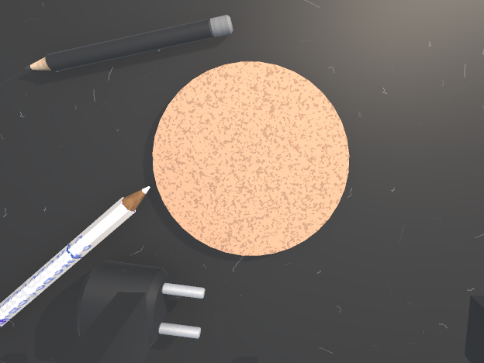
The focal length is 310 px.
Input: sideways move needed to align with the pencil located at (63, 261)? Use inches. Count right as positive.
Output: -4.0
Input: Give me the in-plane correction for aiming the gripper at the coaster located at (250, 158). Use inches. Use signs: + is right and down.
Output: [-0.8, -1.6]
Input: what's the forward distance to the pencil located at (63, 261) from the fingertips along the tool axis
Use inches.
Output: 1.7
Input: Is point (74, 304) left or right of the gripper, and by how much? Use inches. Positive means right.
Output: -4.1
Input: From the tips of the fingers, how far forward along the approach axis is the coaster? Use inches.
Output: 1.9
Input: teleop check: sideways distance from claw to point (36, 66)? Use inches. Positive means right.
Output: -4.3
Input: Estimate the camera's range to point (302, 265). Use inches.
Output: 5.8
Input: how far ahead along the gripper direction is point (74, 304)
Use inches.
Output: 2.0
